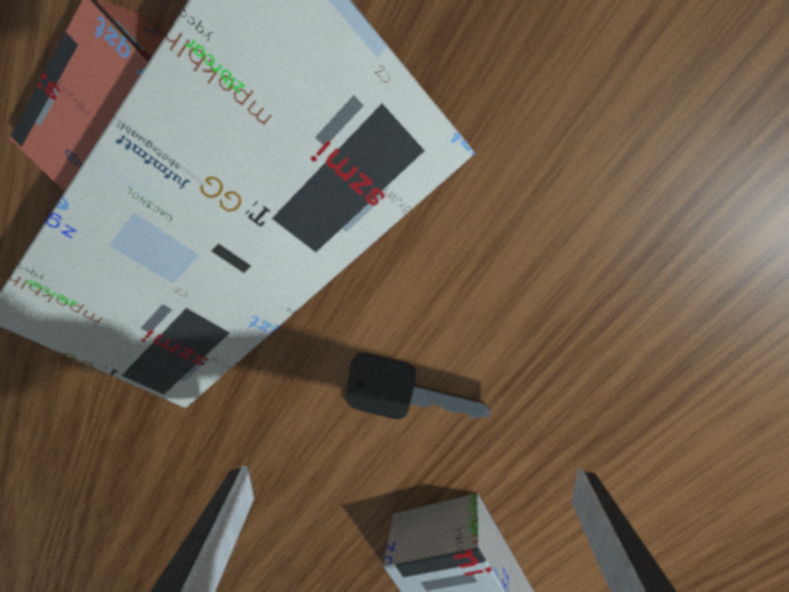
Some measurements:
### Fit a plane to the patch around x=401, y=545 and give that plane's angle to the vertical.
about 0 degrees

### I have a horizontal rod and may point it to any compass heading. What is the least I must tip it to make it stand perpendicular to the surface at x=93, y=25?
about 90 degrees

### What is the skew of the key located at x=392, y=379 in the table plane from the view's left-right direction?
about 10 degrees

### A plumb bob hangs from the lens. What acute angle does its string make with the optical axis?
about 24 degrees

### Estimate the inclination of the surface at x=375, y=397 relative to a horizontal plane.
about 0 degrees

